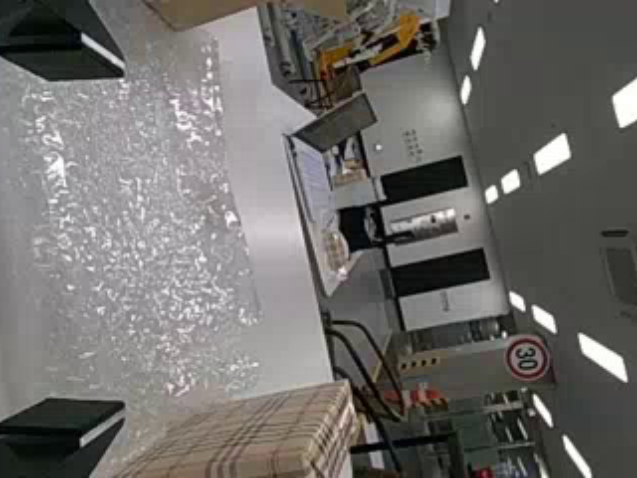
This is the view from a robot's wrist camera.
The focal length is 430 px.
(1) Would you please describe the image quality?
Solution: Somewhat soft and grainy, with shiny glare
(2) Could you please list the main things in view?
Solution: Clear plastic wrap, plaid box, white table, black gripper fingers, speed sign, ceiling lights
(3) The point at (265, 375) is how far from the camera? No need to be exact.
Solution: 401 mm.
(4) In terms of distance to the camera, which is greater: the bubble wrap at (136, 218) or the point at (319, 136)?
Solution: The point at (319, 136).
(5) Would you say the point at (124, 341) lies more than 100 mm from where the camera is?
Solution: Yes.
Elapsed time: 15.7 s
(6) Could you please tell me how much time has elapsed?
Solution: 15.7 s
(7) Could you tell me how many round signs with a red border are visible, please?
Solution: One
